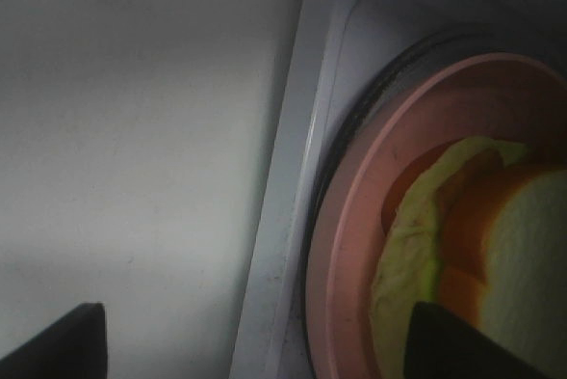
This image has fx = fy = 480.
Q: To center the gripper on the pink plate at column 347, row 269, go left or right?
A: right
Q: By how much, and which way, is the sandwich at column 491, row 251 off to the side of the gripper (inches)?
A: right by 4.0
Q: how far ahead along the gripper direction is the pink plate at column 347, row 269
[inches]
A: 3.8
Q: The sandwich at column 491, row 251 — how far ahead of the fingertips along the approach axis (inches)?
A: 3.3
